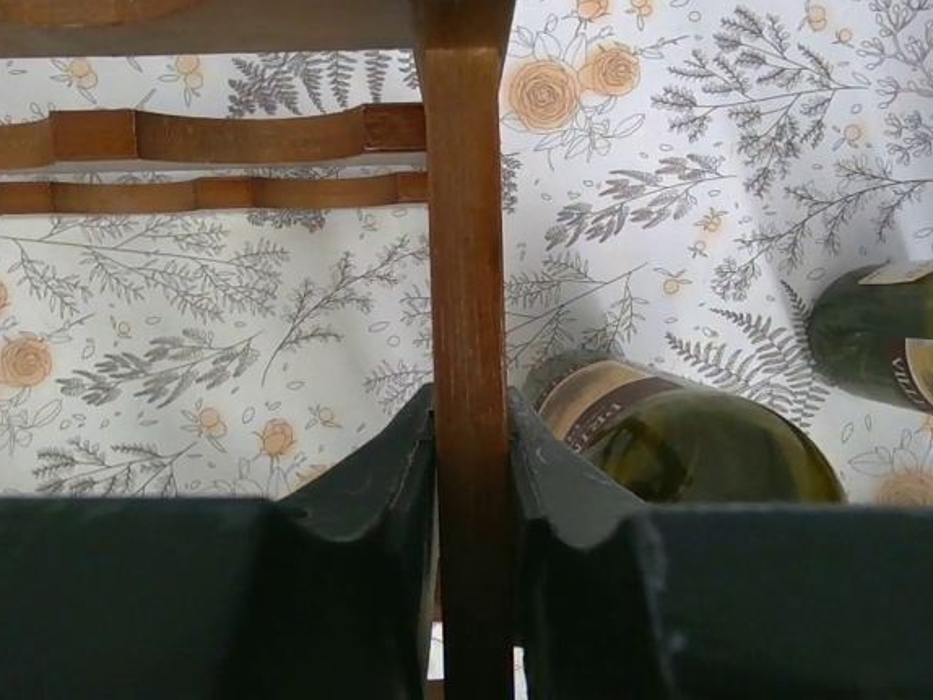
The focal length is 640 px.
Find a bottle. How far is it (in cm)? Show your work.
Position in the image: (901, 333)
Opposite edges: (901, 263), (901, 405)
Apparent size = 405 - 263 = 142 px
Actual size: about 6.6 cm
Distance from the camera = focal length * actual size / apparent size = 640 * 6.6 / 142 = 29.7 cm
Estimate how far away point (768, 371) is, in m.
0.356
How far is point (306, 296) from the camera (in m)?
0.348
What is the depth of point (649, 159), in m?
0.352
